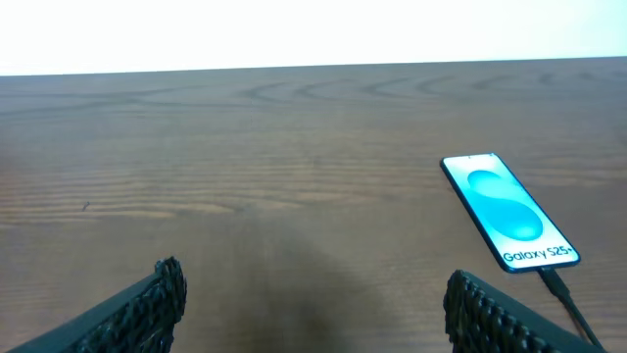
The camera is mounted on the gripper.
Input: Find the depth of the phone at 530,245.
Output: The depth is 30.3 cm.
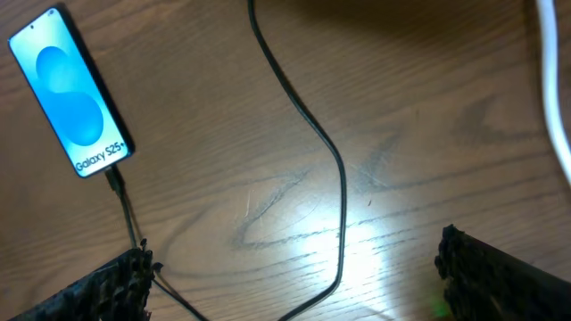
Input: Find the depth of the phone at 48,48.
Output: The depth is 28.2 cm.
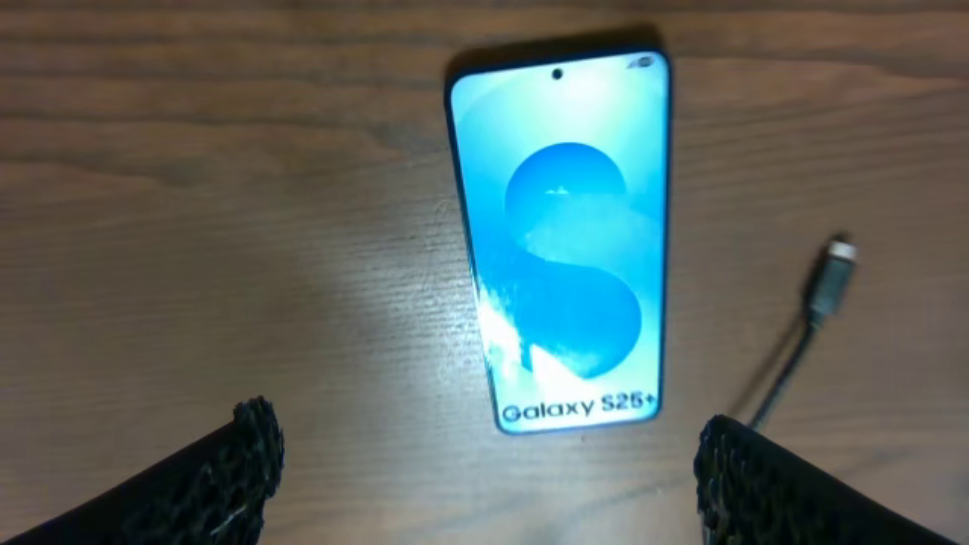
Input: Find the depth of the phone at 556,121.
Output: The depth is 16.8 cm.
